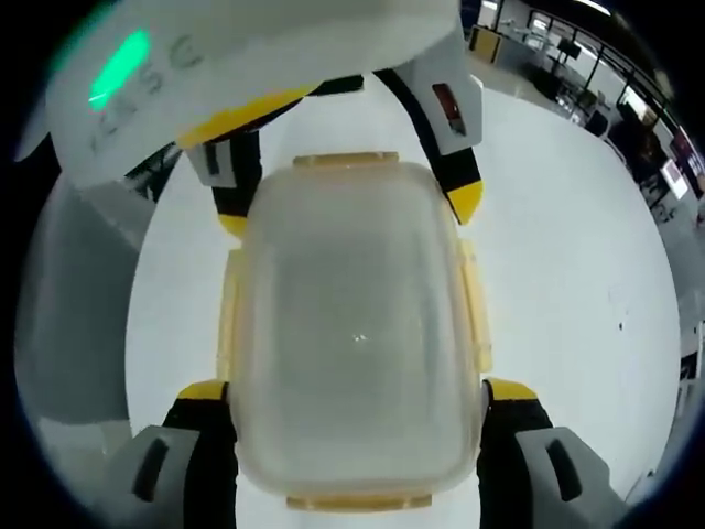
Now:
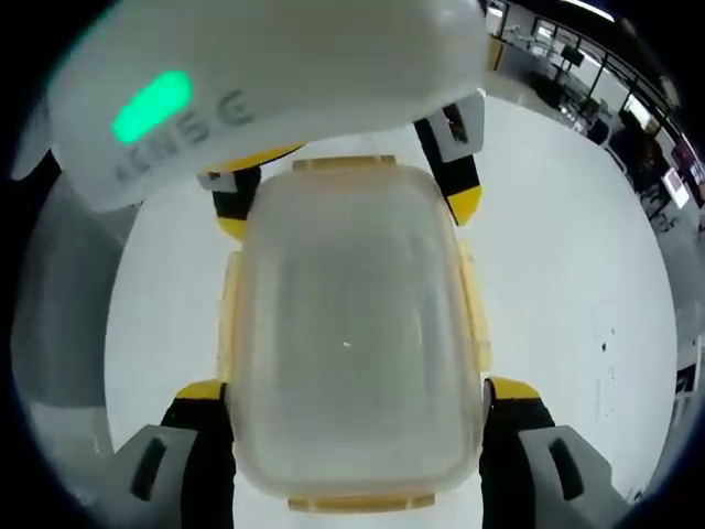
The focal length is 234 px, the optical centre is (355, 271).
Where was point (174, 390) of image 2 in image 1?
hidden
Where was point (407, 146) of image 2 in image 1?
hidden
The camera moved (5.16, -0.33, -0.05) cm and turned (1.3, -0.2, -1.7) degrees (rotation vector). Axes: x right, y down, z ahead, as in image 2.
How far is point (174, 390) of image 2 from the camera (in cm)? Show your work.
In image 1: hidden, so can't triangulate
Depth by eye ≈ 13.7 cm
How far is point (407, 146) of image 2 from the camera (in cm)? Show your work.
In image 1: hidden, so can't triangulate
Depth by eye ≈ 24.0 cm
